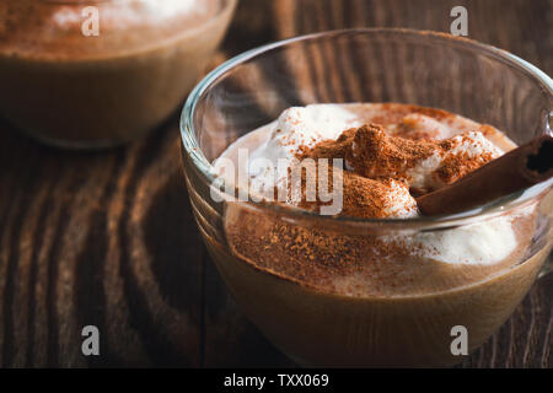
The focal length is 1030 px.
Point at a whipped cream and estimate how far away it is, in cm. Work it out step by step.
Position in the image: (398, 193)
Opposite edges: (263, 127), (516, 240)
Size in the image = sqrt((516 - 263)^2 + (240 - 127)^2) = 277 px
Actual size ≈ 6.5 cm
Depth = focal length * actual size / size in the image = 1030 * 6.5 / 277 = 24.2 cm
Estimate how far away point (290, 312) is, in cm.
23.1
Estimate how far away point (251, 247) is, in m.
0.226
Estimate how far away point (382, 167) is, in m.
0.237
